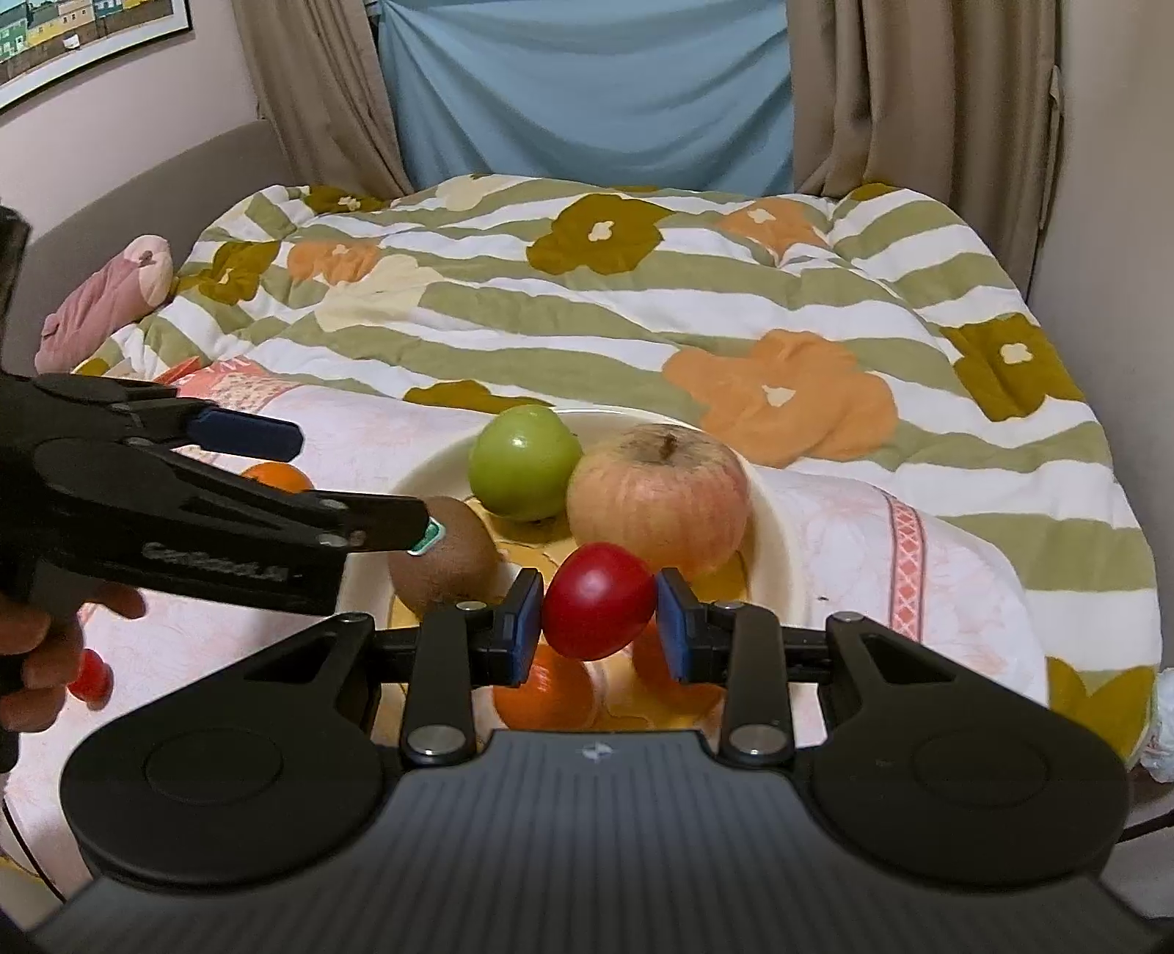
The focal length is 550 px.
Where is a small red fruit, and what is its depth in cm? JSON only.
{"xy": [599, 600], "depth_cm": 13.1}
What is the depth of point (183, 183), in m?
1.016
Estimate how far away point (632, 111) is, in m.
1.221
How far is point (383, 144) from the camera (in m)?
1.333
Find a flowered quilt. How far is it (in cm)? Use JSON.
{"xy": [661, 294], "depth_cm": 74.8}
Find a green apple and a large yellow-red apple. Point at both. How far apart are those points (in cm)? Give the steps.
Green apple: pixel (523, 463), depth ≈ 24.6 cm
Large yellow-red apple: pixel (659, 500), depth ≈ 19.8 cm
Offset in the image plane ≈ 5.7 cm
Depth offset = 24.6 − 19.8 = 4.8 cm
Total distance = √(offset in the image plane² + depth offset²) = √(5.7² + 4.8²) = 7.5 cm
